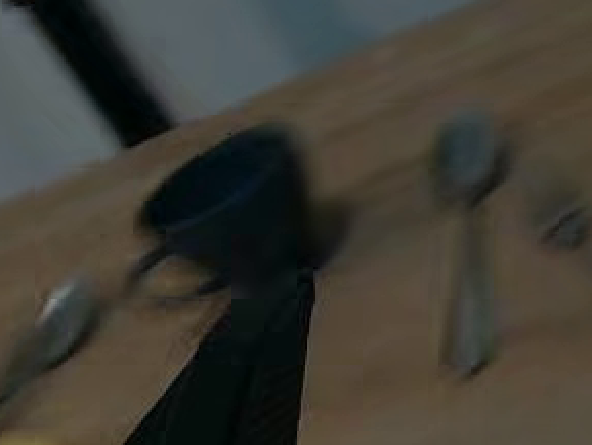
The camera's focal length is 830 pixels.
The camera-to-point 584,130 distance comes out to 370 millimeters.
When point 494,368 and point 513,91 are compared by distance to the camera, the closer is point 494,368.
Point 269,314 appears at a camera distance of 94 millimeters.
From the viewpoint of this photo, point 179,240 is 390 millimeters away.
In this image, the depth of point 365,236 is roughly 405 millimeters.
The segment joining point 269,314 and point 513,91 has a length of 382 millimeters.
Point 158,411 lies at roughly 82 millimeters from the camera.
